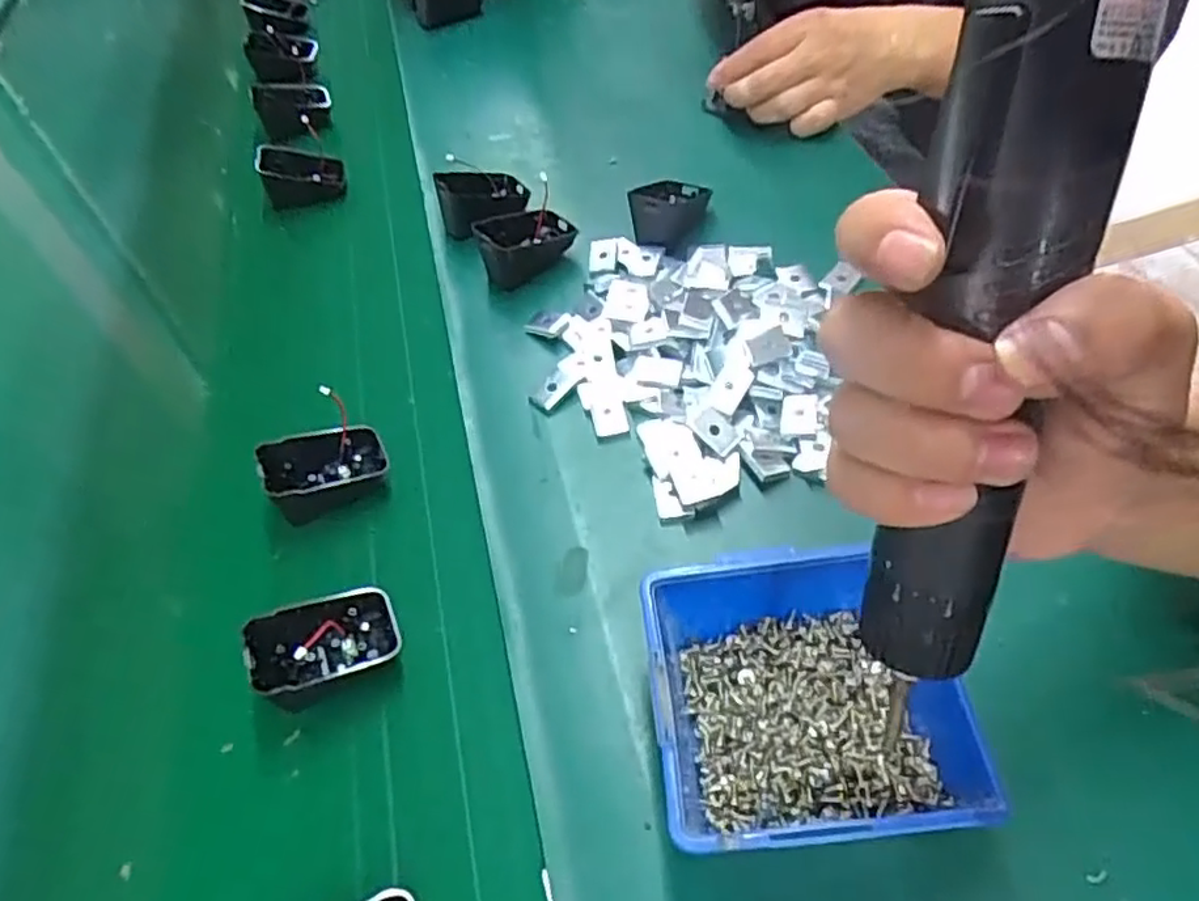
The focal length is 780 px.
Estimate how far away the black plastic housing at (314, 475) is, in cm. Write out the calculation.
Opposite edges: (264, 489), (387, 454)
Real span ≈ 7.5 cm
Span in the image = √((387 − 264)² + (489 − 454)²) = 128 px
Depth = focal length × real span ÷ span in the image = 780 × 7.5 ÷ 128 = 45.7 cm
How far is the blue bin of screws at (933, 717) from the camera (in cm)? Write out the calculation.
Opposite edges: (653, 724), (964, 686)
Real span ≈ 13.2 cm
Span in the image = √((964 − 653)² + (724 − 686)²) = 313 px
Depth = focal length × real span ÷ span in the image = 780 × 13.2 ÷ 313 = 32.9 cm
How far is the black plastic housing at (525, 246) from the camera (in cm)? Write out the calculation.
Opposite edges: (481, 260), (577, 229)
Real span ≈ 7.2 cm
Span in the image = √((577 − 481)² + (260 − 229)²) = 101 px
Depth = focal length × real span ÷ span in the image = 780 × 7.2 ÷ 101 = 55.6 cm
